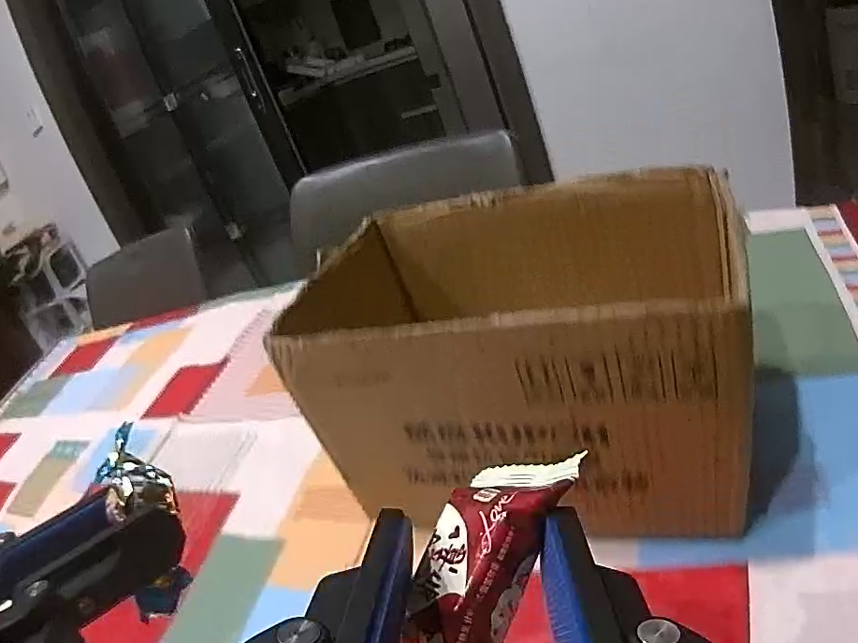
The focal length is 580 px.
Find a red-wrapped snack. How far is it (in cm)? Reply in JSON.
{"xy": [474, 566], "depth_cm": 11.6}
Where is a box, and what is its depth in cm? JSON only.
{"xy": [521, 326], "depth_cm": 22.1}
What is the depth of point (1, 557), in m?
0.12
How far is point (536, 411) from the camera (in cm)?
25.0
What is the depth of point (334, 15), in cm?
331.3
